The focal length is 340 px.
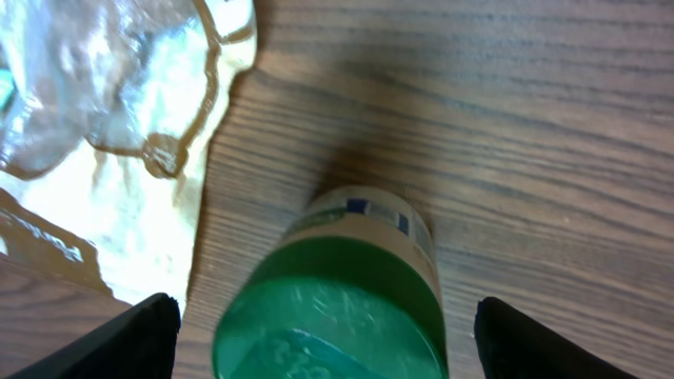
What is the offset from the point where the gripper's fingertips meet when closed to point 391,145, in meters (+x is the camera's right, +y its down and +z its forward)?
(0.026, -0.054, 0.058)

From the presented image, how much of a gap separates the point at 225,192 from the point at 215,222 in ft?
0.063

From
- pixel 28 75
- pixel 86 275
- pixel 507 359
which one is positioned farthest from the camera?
pixel 86 275

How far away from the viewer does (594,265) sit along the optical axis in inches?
5.91

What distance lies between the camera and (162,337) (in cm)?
8.6

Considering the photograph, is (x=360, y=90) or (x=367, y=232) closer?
(x=367, y=232)

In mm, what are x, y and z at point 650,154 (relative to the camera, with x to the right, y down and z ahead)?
(126, -13, 134)

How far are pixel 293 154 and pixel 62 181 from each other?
0.105 metres

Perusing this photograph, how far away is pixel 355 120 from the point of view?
15.3 cm

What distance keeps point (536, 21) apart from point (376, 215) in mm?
97

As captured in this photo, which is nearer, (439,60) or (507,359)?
(507,359)

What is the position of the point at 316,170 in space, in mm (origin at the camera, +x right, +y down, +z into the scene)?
(-8, -9, 163)

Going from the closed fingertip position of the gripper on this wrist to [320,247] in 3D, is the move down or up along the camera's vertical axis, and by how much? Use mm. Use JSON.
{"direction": "up", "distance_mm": 18}

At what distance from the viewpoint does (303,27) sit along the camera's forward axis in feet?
0.481

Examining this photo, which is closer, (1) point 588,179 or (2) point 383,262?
(2) point 383,262

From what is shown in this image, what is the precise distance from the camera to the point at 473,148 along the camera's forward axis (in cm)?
14.7

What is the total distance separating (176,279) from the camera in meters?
0.179

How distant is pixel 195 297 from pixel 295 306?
13.9 cm

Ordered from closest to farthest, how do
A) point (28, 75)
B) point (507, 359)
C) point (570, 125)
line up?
point (507, 359), point (570, 125), point (28, 75)

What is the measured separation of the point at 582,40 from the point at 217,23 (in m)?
0.143

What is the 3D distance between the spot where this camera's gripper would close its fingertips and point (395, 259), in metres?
0.024

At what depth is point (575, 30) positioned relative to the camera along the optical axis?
5.04 inches

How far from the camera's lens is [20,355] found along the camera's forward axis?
245 millimetres

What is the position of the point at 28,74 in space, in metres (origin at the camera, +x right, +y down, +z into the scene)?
(-0.142, -0.053, 0.158)

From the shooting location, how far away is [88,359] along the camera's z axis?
6.1 cm

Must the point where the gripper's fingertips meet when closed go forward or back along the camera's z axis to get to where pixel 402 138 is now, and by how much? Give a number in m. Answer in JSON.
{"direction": "forward", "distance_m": 0.056}

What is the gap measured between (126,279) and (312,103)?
0.133 m
